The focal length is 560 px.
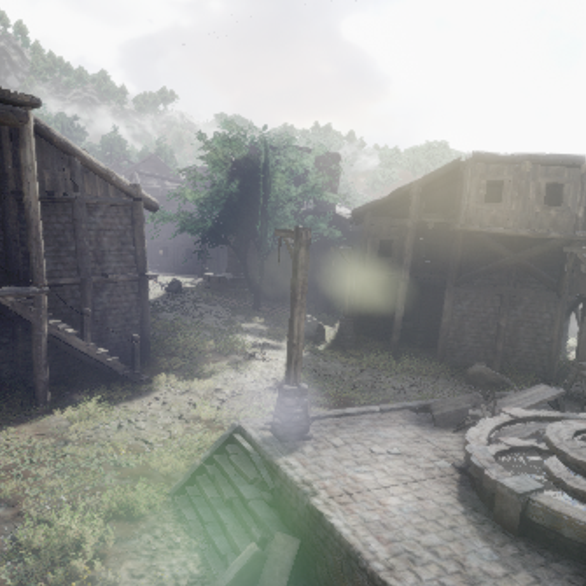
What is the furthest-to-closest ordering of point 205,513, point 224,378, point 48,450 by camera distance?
point 224,378
point 48,450
point 205,513

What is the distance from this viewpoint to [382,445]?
1264 cm

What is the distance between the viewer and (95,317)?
70.8 ft

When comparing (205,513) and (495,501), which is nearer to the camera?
(495,501)

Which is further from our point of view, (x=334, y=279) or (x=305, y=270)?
(x=334, y=279)

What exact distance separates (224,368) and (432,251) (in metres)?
16.2

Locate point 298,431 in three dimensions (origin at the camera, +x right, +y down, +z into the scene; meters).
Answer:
(0.15, 3.22, 12.67)

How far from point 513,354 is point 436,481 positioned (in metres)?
16.4

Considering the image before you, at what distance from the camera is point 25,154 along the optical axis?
17151 mm

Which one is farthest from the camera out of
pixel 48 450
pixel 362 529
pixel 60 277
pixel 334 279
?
pixel 334 279

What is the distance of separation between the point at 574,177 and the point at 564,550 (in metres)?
17.9

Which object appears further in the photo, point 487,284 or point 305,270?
point 487,284

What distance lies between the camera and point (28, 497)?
40.1ft

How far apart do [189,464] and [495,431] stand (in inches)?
302

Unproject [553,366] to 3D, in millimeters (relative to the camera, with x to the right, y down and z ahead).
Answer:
(12087, 3455, 24959)

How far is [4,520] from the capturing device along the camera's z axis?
11.6 m

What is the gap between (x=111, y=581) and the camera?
383 inches

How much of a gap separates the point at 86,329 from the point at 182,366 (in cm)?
495

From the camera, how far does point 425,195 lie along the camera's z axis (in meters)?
30.6

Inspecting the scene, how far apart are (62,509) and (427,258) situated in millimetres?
26463

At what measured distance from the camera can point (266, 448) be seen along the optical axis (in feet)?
39.0

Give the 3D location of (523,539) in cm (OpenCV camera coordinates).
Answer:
(392, 419, 895)

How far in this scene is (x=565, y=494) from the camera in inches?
377
